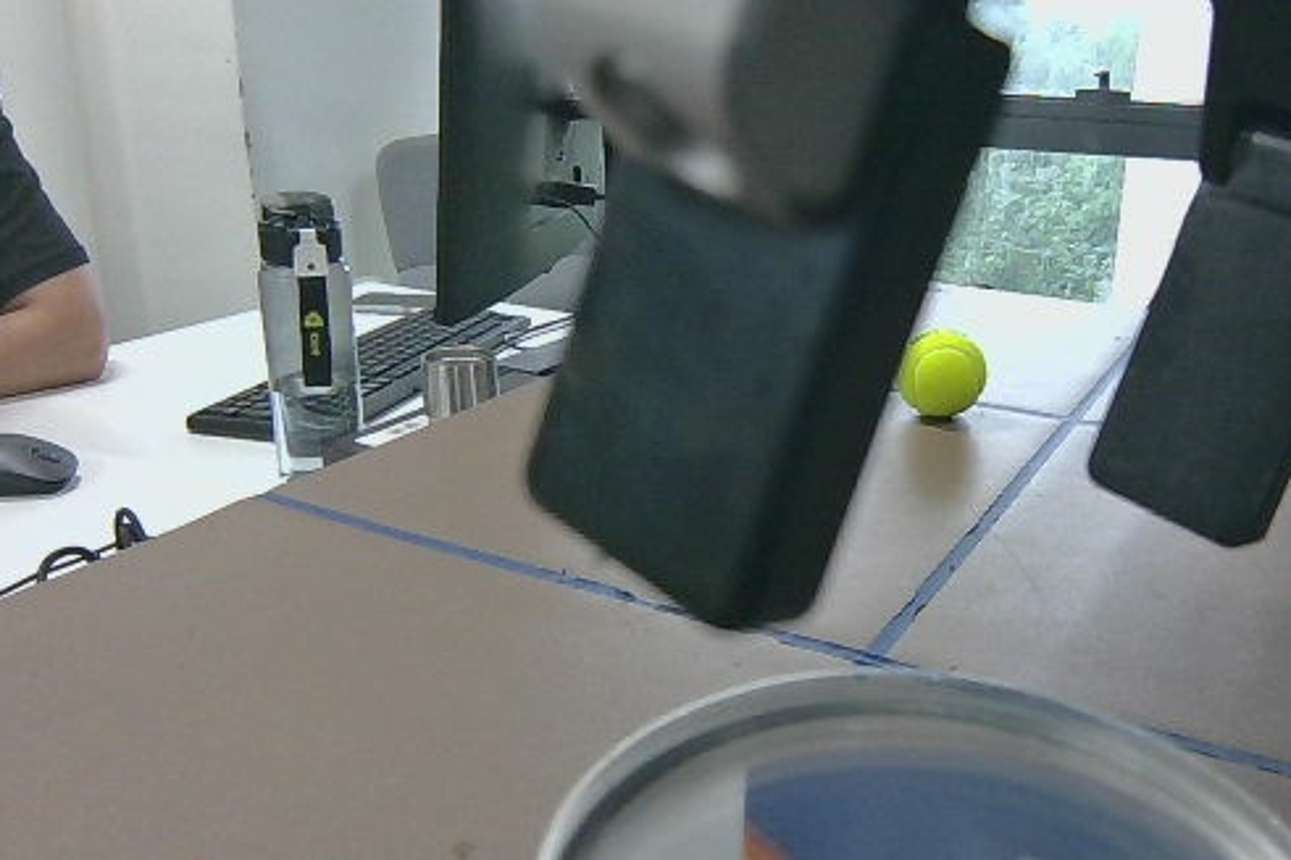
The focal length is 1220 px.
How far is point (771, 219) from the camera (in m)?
0.101
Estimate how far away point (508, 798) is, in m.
0.467
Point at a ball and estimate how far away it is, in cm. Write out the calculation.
Position in the image: (939, 380)
Edge pixels: (941, 330), (941, 416)
Size in the image = 416 − 330 = 86 px
Physical size ≈ 6.4 cm
Depth = focal length × physical size ÷ size in the image = 1220 × 6.4 ÷ 86 = 90.8 cm
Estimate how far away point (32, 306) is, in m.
1.196
